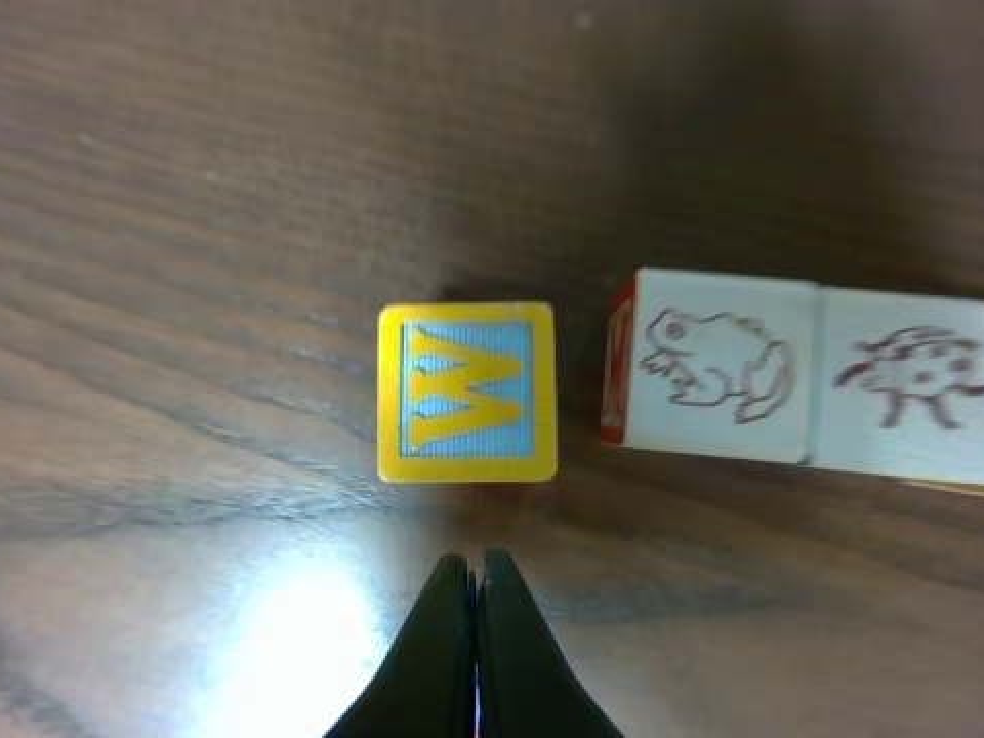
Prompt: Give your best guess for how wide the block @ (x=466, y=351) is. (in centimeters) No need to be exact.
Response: 3 centimeters

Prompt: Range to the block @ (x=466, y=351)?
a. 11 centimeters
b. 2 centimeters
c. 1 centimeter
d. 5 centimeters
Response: a

